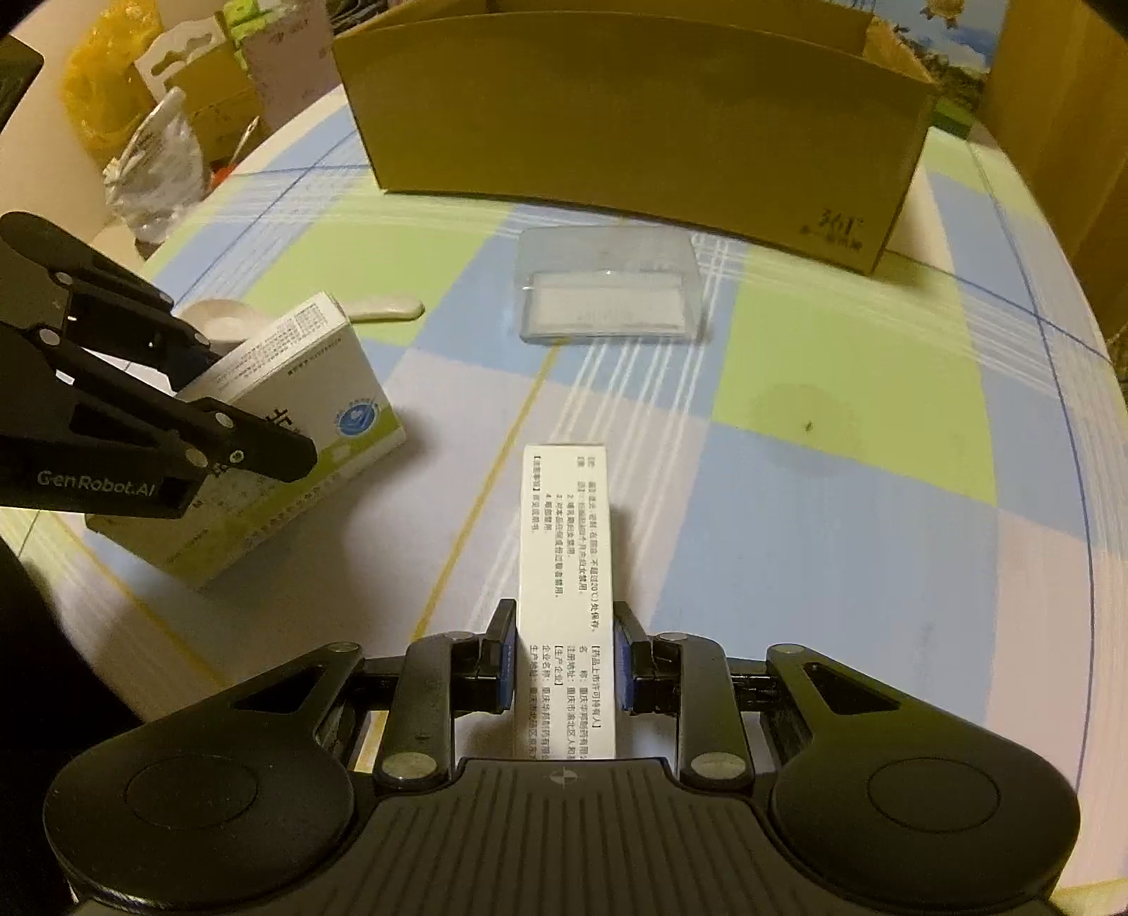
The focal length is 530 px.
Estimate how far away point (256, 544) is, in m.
0.196
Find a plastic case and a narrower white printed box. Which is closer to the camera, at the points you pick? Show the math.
Plastic case: pixel (607, 289), depth: about 25.6 cm
Narrower white printed box: pixel (565, 522), depth: about 13.6 cm
Comparison: 13.6 < 25.6
Closer to the camera: narrower white printed box
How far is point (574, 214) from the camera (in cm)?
29.3
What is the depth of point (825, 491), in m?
0.197
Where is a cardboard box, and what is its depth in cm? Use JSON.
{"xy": [635, 120], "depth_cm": 22.6}
